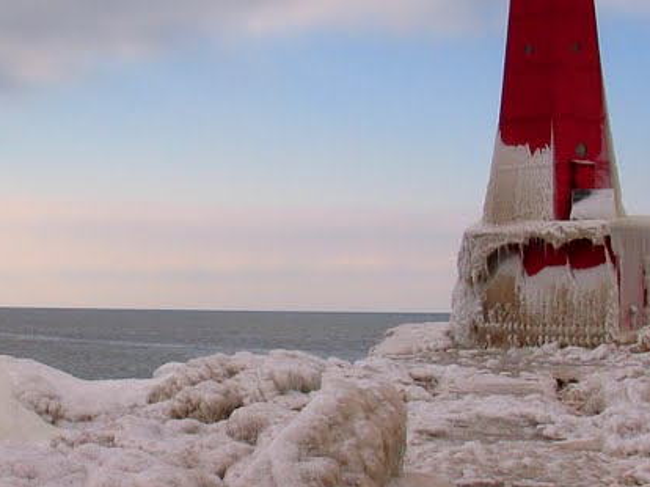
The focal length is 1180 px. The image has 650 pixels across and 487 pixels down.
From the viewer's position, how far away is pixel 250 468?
7.10 metres

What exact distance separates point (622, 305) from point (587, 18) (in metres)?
5.42

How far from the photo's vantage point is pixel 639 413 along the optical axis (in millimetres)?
11496

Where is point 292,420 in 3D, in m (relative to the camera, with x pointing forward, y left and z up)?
(7.62, 0.21, -1.14)

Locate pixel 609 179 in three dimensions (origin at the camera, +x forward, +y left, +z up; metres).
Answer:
(21.80, -5.11, 1.14)

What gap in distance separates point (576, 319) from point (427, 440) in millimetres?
10272

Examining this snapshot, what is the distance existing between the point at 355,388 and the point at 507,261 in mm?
13657

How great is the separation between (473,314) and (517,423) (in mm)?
9269

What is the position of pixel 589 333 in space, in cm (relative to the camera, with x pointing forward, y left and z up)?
(2006, -437, -151)

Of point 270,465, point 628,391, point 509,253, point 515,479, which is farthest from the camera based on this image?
point 509,253

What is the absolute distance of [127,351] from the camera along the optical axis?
224 ft

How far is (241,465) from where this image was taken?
724 cm

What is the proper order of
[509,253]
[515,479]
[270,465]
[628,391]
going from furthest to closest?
[509,253] > [628,391] > [515,479] > [270,465]

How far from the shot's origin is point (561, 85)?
21610 millimetres

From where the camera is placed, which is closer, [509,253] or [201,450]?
[201,450]

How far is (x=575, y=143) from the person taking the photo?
21.5 meters

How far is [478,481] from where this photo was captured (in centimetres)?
902

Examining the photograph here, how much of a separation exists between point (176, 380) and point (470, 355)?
363 inches

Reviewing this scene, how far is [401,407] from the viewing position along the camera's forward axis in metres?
7.95

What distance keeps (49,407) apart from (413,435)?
4666 mm

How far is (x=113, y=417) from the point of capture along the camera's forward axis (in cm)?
1151

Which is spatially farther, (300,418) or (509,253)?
(509,253)

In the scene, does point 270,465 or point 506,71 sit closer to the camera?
point 270,465
